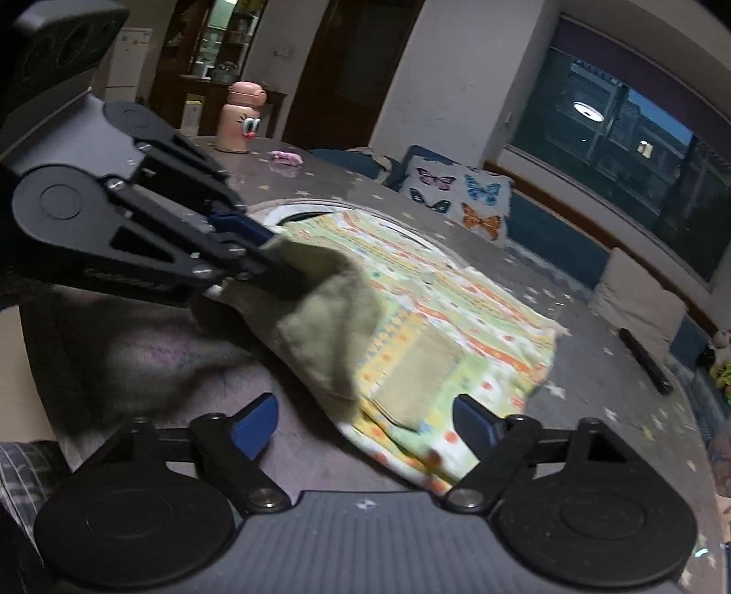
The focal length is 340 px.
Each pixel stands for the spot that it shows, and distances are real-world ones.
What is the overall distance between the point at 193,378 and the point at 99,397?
5.8cm

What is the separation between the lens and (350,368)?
147mm

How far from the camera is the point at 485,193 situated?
5.343 ft

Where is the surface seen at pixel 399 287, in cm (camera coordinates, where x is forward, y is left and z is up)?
(33.7, -3.3, 2.9)

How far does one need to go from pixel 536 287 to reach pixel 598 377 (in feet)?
0.705

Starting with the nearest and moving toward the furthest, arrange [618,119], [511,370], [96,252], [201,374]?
[96,252], [201,374], [511,370], [618,119]

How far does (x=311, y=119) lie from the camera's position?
8.363ft

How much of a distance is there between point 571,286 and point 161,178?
195.4 centimetres

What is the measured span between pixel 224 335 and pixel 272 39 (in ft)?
11.016

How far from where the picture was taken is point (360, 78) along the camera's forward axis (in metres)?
2.210

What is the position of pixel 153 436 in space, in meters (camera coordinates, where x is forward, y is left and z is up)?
(0.073, 0.057, -0.032)

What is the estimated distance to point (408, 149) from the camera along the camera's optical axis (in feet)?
6.760

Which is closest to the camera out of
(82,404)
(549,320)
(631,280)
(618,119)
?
(82,404)

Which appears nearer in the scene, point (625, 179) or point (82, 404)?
point (82, 404)

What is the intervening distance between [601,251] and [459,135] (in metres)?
1.107

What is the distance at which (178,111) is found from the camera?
3.102m

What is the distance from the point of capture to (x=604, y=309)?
56.95 inches

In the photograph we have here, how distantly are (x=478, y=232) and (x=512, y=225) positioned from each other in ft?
1.034

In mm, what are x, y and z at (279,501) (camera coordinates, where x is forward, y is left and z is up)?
(54, 16, -34)

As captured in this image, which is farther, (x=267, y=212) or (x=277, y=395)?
(x=267, y=212)

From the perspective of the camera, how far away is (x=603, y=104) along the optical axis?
69.58 inches

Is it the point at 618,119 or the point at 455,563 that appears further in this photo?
the point at 618,119

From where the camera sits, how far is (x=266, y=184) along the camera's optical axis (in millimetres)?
475
